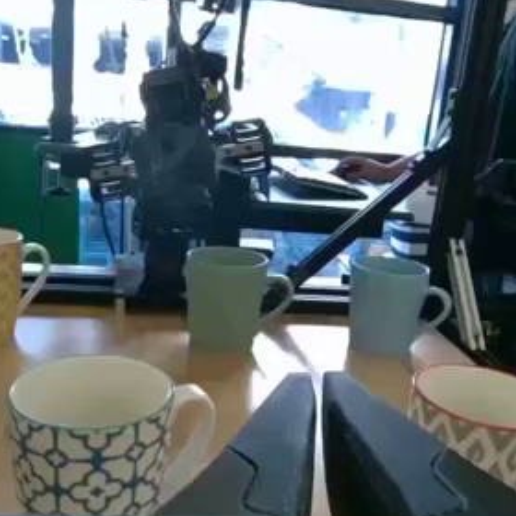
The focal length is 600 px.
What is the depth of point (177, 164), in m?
0.567
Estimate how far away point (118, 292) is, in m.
0.737
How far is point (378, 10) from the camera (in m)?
3.140
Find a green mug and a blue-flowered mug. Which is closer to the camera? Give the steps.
Green mug: pixel (225, 271), depth ~ 61.6 cm
Blue-flowered mug: pixel (70, 474), depth ~ 27.6 cm
Compare the depths: 27.6 < 61.6
Closer to the camera: blue-flowered mug
